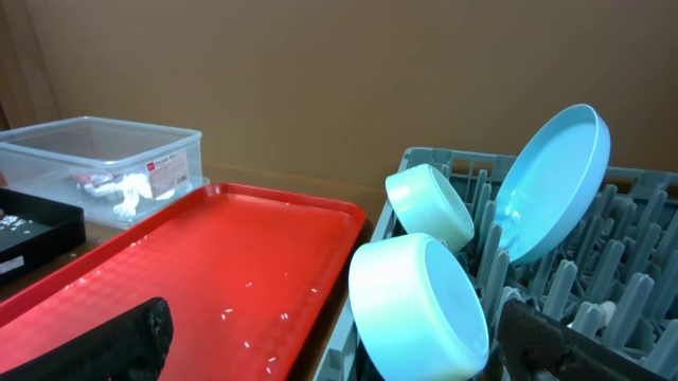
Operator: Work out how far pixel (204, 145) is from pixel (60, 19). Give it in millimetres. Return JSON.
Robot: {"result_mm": 433}
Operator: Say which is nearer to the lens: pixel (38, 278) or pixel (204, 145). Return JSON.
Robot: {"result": "pixel (38, 278)"}
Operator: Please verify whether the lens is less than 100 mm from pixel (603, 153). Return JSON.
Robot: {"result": false}
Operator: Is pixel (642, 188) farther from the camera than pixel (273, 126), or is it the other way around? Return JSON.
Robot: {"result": "pixel (273, 126)"}
